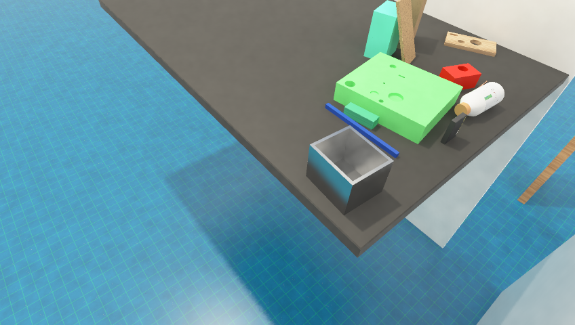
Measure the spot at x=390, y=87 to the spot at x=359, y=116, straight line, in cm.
10

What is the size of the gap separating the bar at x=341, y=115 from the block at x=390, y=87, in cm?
3

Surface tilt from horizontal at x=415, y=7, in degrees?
90

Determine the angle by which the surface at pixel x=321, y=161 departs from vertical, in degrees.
1

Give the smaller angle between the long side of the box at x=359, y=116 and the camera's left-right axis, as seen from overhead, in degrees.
41

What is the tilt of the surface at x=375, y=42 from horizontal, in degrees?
90

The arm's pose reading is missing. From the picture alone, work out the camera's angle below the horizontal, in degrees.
47

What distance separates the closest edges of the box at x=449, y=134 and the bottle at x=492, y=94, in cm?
5

